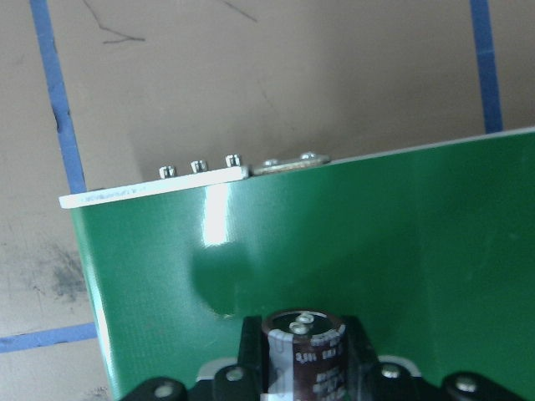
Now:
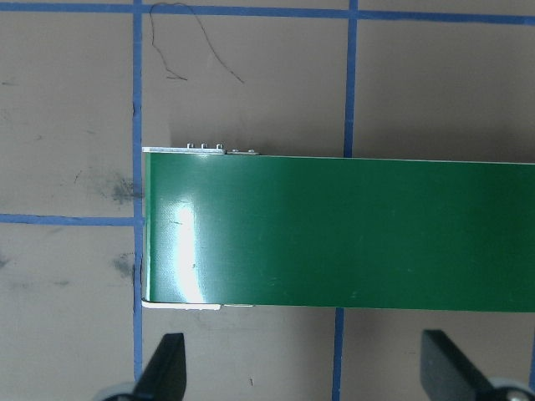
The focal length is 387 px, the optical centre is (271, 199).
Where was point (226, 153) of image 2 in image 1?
[252, 173]
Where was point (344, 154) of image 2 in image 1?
[487, 125]
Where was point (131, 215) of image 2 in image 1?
hidden
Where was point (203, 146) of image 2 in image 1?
[196, 168]
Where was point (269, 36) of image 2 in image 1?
out of view
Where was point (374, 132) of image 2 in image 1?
out of view
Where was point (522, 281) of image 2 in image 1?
out of view
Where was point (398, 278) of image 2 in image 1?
out of view
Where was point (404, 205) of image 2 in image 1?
out of view
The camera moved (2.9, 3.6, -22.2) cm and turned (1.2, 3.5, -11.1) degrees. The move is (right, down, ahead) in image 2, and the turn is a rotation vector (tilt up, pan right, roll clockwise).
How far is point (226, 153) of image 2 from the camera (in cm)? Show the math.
Match in image 1: (252, 173)
Lens distortion: small
Corrected for the turn = (252, 173) rotated by (-1.2, -3.5, 11.1) degrees = (233, 176)
Shift in y = 176 - 153 = 23 px
Pixels from centre = 176 - 199 = -23 px
Depth = (focal length * move down - pixels from centre * move ahead) / shift = (387 * 3.6 - (-23) * (-22.2)) / 23 = (1393.2 - 510.6) / 23 = 882.6 / 23 = 38.4 cm
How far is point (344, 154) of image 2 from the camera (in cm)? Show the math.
Match in image 1: (487, 125)
Lens distortion: small
Corrected for the turn = (487, 125) rotated by (-1.2, -3.5, 11.1) degrees = (466, 175)
Shift in x = 466 - 344 = 122 px
Pixels from centre = 466 - 271 = 195 px
Depth = (focal length * move right - pixels from centre * move ahead) / shift = (387 * 2.9 - 195 * (-22.2)) / 122 = (1122.3 - (-4329)) / 122 = 5451.3 / 122 = 44.7 cm
